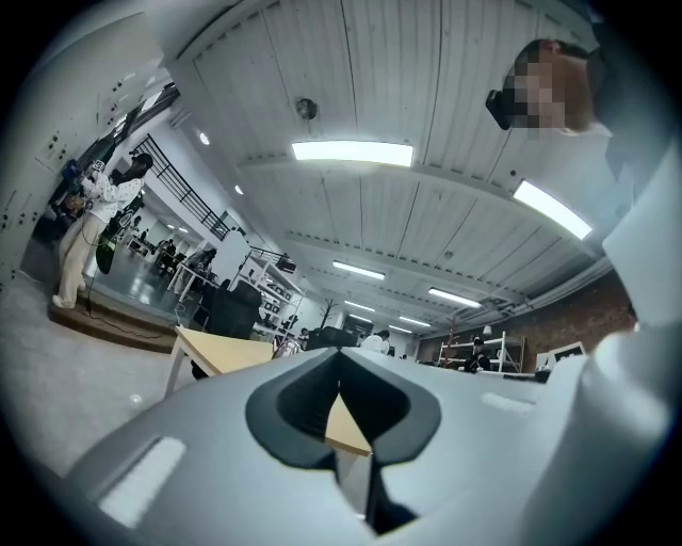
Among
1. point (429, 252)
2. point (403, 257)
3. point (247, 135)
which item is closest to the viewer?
point (247, 135)

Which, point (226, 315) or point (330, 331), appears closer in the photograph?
point (226, 315)

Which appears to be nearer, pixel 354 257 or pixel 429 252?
pixel 429 252

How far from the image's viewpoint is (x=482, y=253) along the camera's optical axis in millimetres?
1773

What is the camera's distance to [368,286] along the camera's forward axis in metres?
4.098

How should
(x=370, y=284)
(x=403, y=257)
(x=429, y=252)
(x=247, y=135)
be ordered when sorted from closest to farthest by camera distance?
1. (x=247, y=135)
2. (x=429, y=252)
3. (x=403, y=257)
4. (x=370, y=284)

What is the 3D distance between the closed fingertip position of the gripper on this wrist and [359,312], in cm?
474.1

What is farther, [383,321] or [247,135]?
[383,321]

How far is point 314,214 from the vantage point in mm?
2386

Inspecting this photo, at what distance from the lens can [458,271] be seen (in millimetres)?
2296

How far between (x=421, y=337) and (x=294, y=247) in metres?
4.286

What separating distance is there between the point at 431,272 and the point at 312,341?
2.171m

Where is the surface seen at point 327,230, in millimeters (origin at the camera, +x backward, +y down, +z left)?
(-2646, -712, 210)

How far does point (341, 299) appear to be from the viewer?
4.431m

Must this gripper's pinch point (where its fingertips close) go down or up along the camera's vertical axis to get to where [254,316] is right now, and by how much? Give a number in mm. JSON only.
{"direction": "down", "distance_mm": 267}

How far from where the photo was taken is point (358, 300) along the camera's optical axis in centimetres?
440.4

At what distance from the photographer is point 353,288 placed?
416.3 centimetres

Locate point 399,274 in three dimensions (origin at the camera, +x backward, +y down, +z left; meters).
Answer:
(-3.092, 0.026, -1.167)

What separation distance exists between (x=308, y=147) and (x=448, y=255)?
2219mm

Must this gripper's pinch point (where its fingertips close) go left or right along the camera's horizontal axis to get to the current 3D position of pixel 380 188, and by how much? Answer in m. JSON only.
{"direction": "right", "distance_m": 0.432}

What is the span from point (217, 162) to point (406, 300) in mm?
7040

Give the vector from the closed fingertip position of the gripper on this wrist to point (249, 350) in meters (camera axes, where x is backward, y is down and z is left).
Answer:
(-0.715, 0.400, 0.538)

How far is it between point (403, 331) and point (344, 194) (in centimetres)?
407.6

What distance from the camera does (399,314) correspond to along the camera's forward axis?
4.221 meters

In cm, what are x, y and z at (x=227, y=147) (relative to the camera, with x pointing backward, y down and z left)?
(-149.1, -159.8, 143.0)

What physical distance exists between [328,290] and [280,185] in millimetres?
3115

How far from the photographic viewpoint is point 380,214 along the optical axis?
194.5 centimetres
